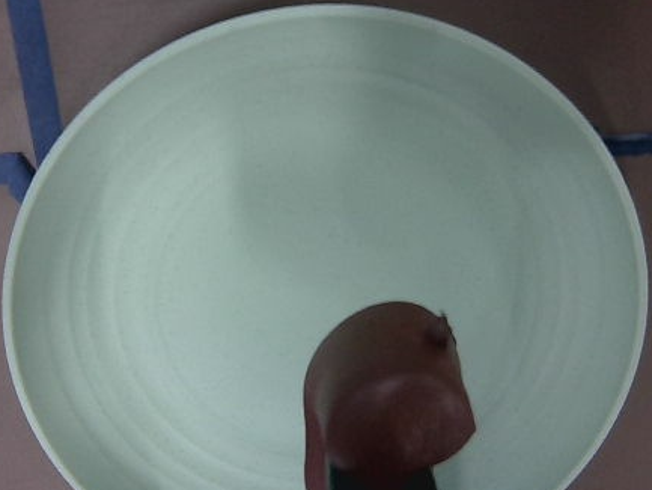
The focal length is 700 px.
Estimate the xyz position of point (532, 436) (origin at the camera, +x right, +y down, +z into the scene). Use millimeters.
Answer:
(73, 68, 248)

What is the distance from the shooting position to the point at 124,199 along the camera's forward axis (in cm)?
21.6

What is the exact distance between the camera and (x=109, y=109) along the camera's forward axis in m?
0.189

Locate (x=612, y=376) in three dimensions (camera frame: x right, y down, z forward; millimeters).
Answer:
(94, 43, 230)

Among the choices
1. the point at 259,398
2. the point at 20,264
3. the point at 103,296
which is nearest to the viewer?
the point at 20,264

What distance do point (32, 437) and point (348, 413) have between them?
0.532 ft

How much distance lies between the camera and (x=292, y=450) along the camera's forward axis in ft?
0.841

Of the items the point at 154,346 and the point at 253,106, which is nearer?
the point at 253,106

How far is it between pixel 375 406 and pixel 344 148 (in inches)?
3.94

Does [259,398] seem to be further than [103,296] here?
Yes

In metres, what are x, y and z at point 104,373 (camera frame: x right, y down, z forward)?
(-0.074, 0.043, 0.234)

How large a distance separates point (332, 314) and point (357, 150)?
58mm

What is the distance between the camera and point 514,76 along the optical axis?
19.4cm

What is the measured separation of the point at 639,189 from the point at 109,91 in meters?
0.172

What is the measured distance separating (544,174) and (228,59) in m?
0.103

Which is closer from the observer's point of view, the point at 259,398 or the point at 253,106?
the point at 253,106

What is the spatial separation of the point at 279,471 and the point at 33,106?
15.2 centimetres

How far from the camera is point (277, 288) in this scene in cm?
23.4

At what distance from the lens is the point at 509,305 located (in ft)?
0.789

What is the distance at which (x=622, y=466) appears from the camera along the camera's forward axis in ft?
0.898

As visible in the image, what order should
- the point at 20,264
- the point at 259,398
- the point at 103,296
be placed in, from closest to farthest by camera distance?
the point at 20,264, the point at 103,296, the point at 259,398

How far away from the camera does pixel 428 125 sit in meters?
0.217

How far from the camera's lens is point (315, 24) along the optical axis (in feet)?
0.624
